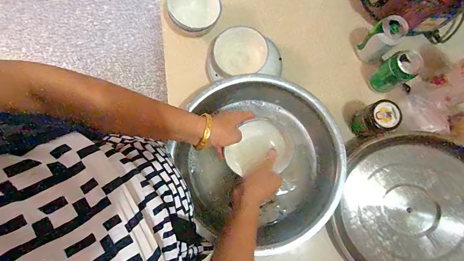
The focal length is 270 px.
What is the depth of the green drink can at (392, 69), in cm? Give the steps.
Edge pixels: (368, 84), (421, 57)
Actual size ≈ 13.5 cm
Size in the image = √((421 - 368)² + (84 - 57)²) = 59 px
Depth = focal length × actual size / size in the image = 270 × 13.5 / 59 = 61.8 cm
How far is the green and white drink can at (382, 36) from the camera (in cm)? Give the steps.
Edge pixels: (358, 58), (403, 18)
Actual size ≈ 14.0 cm
Size in the image = √((403 - 358)² + (58 - 18)²) = 60 px
Depth = focal length × actual size / size in the image = 270 × 14.0 / 60 = 63.0 cm
